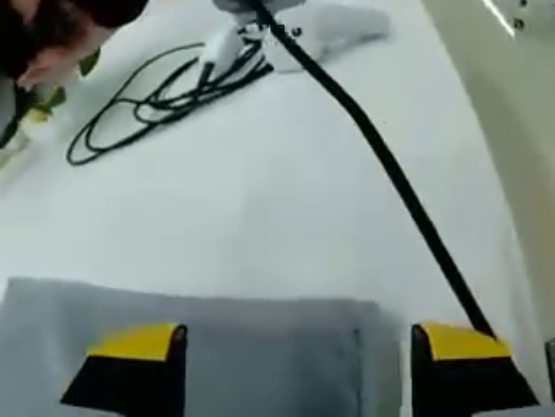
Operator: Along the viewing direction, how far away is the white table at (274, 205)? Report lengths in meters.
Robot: 0.244 m
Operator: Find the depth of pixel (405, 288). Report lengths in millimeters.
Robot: 171 mm
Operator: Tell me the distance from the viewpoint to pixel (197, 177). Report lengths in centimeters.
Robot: 29.7 cm
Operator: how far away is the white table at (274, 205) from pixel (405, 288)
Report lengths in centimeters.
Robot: 10.4 cm
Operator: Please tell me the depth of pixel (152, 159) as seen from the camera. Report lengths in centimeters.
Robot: 34.6 cm
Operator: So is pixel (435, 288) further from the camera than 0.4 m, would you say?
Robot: no
